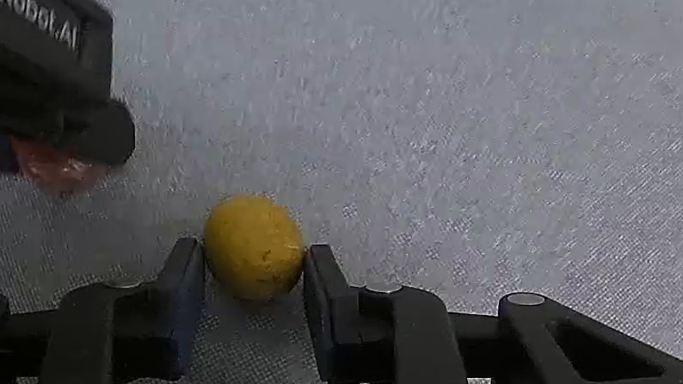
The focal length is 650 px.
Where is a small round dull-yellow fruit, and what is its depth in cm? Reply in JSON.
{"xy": [255, 247], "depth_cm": 14.7}
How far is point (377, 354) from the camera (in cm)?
9.8
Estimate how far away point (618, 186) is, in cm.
18.4
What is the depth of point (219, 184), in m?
0.197
